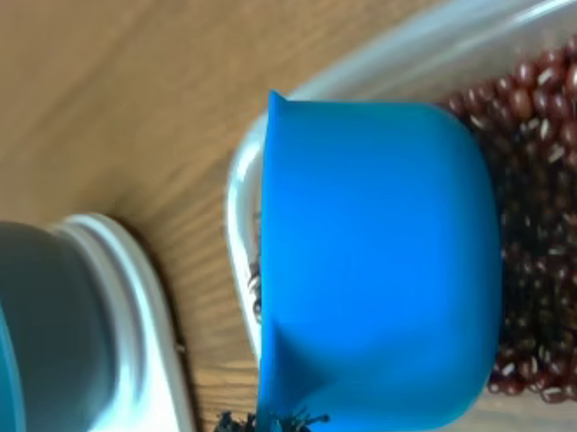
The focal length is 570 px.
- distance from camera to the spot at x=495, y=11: 12.8 cm
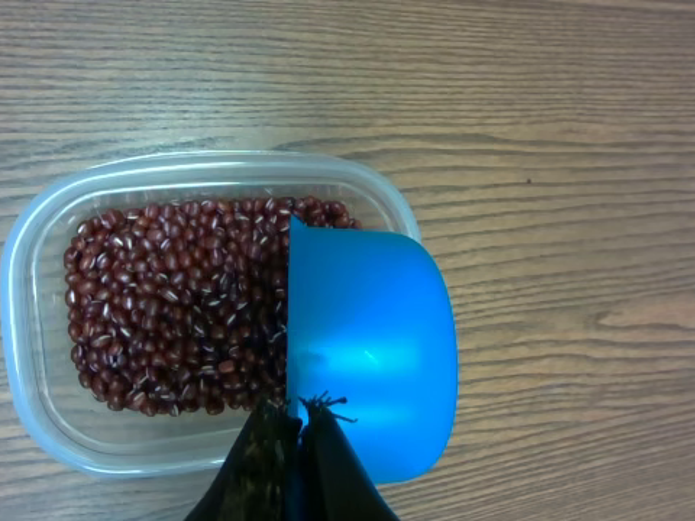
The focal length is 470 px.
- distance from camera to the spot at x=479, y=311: 29.6 cm
